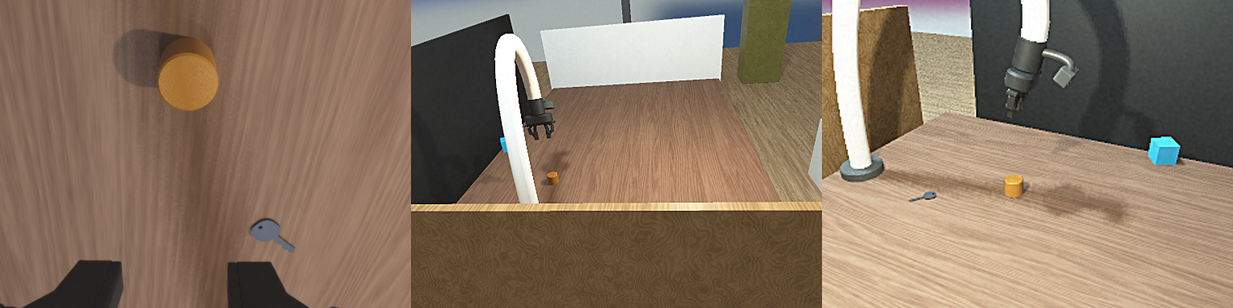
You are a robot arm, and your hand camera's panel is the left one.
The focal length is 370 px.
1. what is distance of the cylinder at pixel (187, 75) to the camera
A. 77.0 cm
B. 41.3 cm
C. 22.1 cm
C.
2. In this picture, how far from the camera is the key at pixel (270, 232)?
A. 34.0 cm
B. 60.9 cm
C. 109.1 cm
A.
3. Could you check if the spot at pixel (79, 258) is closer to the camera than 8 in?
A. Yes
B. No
B.
